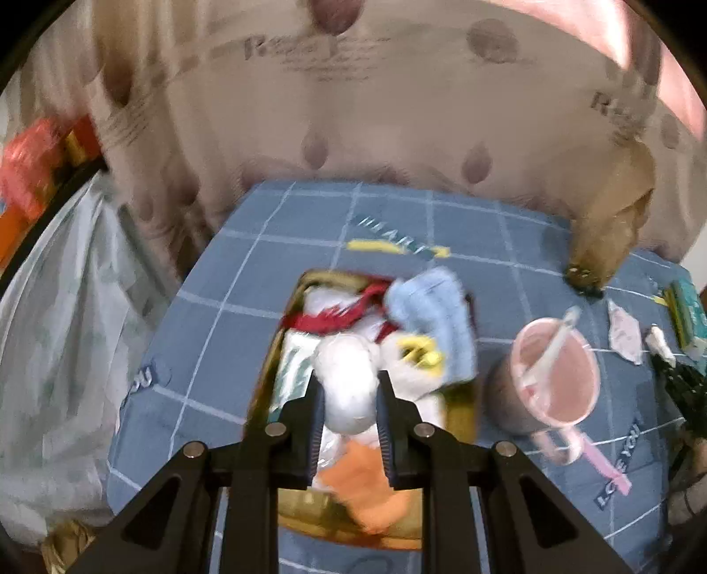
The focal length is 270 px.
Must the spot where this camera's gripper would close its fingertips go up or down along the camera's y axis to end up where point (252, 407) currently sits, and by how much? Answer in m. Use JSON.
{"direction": "down", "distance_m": 0.048}

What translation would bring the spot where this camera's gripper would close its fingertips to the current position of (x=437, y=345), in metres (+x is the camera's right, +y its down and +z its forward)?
(0.075, 0.000, 0.087)

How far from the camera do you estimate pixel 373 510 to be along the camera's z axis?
0.491 feet

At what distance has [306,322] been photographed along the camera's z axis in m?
0.260

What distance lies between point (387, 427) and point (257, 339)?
239 millimetres

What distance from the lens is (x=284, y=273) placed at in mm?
344

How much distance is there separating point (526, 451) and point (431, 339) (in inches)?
6.15

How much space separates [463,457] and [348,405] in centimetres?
5.3

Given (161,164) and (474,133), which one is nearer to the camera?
(474,133)

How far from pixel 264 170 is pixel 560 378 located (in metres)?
0.578

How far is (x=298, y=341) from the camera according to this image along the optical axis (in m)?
0.250

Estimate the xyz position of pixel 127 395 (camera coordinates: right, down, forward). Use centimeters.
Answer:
(-26.9, 11.1, 23.5)

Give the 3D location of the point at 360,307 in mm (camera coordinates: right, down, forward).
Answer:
(12, 3, 266)

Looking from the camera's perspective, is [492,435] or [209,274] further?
[209,274]

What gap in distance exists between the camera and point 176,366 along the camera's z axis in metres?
0.265

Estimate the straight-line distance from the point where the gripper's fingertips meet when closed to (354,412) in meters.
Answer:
0.025

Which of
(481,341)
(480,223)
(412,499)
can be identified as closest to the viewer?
(412,499)

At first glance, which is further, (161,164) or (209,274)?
(161,164)

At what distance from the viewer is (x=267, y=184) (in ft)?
1.565

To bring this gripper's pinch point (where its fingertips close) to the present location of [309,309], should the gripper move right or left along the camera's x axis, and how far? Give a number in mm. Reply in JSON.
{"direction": "left", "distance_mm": 39}

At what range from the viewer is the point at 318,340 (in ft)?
0.819

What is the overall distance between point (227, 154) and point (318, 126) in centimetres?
19.3

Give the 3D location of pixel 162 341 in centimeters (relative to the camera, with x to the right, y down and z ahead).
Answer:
(-23.1, 4.5, 27.8)

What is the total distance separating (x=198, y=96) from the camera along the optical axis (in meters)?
0.304

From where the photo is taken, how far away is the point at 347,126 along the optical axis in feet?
1.236

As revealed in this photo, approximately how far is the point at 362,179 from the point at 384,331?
13.03 inches

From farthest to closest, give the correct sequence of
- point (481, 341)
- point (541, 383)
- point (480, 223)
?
point (480, 223) → point (481, 341) → point (541, 383)
